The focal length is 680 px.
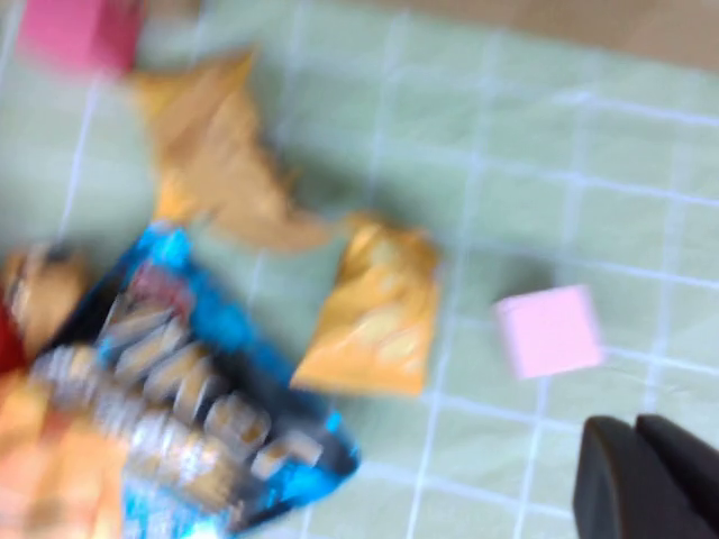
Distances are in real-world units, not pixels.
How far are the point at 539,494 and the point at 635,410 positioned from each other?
62mm

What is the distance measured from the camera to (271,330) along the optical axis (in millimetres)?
334

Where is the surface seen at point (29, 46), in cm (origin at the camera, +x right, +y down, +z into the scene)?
(-16.7, -12.1, 35.0)

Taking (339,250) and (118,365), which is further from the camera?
(339,250)

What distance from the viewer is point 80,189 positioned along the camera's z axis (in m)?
0.346

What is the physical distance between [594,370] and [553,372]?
0.046m

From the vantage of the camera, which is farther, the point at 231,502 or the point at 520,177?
the point at 520,177

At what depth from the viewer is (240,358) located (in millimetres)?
313

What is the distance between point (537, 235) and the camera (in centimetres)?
34.4

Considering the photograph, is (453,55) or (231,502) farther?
(453,55)

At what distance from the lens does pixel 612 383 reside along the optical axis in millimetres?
334

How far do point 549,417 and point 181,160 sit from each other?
21.2 centimetres

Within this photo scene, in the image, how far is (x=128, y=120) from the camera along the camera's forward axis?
35.2 centimetres

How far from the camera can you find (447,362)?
334mm

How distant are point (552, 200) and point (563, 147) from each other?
0.028 m

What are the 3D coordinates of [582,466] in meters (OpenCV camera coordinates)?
(0.038, 0.031, 0.116)

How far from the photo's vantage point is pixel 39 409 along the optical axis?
275 mm

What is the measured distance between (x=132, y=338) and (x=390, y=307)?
11.3 cm

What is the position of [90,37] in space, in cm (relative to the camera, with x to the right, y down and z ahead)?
(-12.4, -11.5, 32.1)

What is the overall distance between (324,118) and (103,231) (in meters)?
0.124

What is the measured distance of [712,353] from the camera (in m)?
0.337
